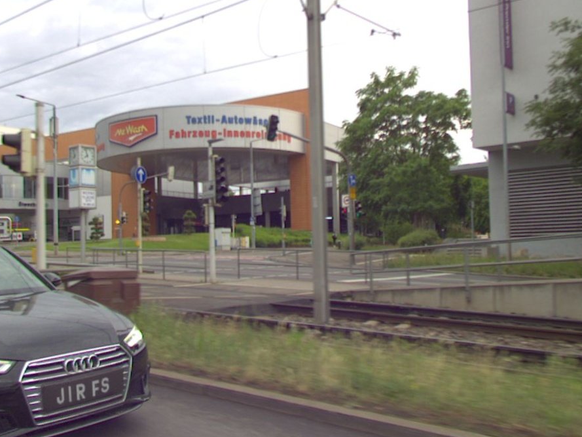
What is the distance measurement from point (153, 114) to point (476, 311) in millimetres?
66062

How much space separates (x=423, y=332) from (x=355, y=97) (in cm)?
4642

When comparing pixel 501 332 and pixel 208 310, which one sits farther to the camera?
pixel 208 310

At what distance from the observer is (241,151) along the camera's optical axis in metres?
78.6

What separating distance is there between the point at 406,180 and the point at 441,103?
10785 millimetres

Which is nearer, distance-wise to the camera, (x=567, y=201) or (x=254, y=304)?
(x=254, y=304)

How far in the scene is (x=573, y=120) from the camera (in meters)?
25.7

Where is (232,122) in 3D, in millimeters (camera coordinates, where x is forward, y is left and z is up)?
(74550, 6767, 10668)

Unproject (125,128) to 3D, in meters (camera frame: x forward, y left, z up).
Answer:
(76.21, 19.72, 10.44)

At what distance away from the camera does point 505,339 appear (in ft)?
34.3

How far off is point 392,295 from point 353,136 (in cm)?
3662

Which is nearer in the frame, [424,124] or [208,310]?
[208,310]

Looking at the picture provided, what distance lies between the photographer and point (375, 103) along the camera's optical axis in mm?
52308

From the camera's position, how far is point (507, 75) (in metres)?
34.0

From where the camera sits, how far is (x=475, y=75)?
115 ft

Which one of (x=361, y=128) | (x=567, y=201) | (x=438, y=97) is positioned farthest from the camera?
(x=438, y=97)

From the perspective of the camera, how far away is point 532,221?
3510 centimetres

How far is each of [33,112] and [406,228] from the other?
127 feet

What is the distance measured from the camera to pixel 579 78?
85.4ft

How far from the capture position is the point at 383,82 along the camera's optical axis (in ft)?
176

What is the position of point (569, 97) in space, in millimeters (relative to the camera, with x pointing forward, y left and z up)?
(26305, -10790, 4560)

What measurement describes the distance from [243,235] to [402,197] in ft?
96.4

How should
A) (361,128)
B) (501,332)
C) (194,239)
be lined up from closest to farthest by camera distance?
(501,332)
(361,128)
(194,239)
